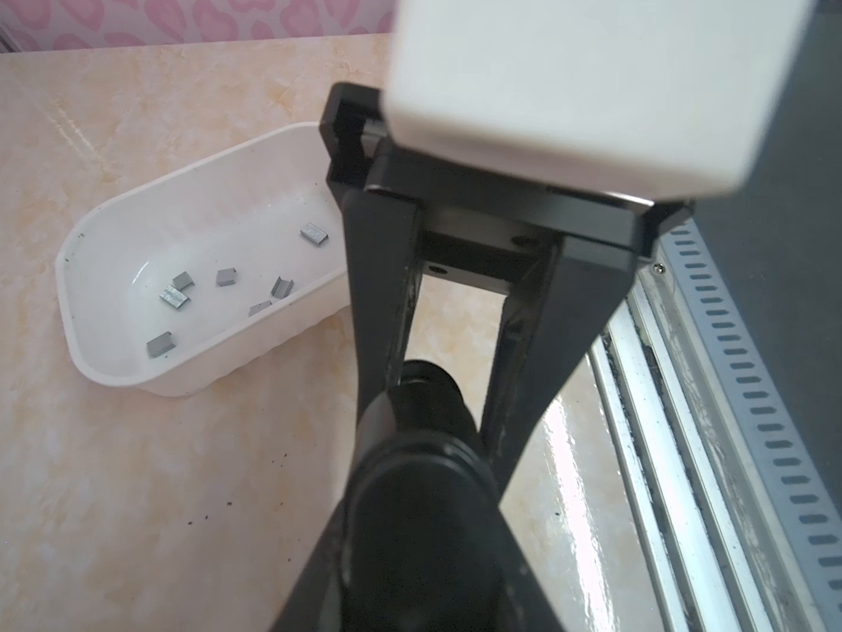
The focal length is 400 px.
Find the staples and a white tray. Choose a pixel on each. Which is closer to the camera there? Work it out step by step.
Staples: pixel (177, 296), depth: about 34.6 cm
White tray: pixel (72, 308), depth: about 27.8 cm
Compare the depths: 27.8 < 34.6
Answer: white tray
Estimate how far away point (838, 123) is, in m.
0.436
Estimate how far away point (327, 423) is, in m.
0.298
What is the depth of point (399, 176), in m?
0.100
